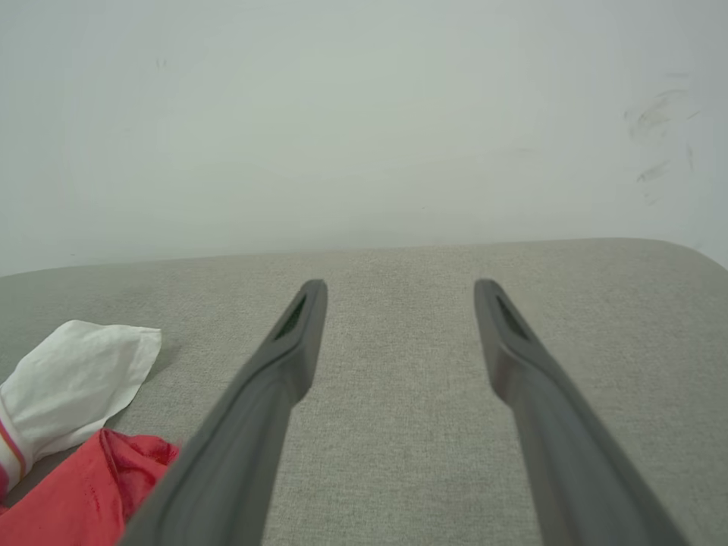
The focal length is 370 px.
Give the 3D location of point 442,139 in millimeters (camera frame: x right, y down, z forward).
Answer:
(123, -211, 572)

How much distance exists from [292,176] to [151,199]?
0.924ft

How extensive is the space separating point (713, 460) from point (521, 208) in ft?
1.536

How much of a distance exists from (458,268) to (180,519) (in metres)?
0.394

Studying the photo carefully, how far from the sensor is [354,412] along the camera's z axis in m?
0.275

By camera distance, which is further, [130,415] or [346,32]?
[346,32]

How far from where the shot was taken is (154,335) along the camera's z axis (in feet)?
1.125

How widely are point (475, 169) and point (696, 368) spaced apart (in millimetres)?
415

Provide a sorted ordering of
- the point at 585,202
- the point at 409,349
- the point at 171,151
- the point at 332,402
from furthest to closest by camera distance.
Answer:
1. the point at 171,151
2. the point at 585,202
3. the point at 409,349
4. the point at 332,402

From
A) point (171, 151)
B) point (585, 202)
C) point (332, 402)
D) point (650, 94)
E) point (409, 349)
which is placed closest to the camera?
point (332, 402)

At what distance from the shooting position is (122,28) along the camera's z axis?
21.96 inches

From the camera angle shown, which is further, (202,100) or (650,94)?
(202,100)

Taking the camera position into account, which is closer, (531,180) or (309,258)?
(309,258)

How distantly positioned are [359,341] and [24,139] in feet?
2.493

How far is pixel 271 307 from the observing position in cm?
39.9

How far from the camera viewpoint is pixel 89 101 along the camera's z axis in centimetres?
62.7

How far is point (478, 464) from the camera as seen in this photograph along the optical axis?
23.0 cm

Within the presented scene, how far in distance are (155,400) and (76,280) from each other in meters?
0.344

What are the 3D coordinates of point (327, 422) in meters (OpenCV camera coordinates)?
(-0.026, 0.107, 0.272)

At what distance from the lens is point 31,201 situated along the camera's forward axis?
76.1 centimetres

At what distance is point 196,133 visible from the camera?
62.9 centimetres

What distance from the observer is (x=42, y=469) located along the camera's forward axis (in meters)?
0.277

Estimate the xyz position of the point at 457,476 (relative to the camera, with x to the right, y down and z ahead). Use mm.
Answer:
(58, 127, 226)
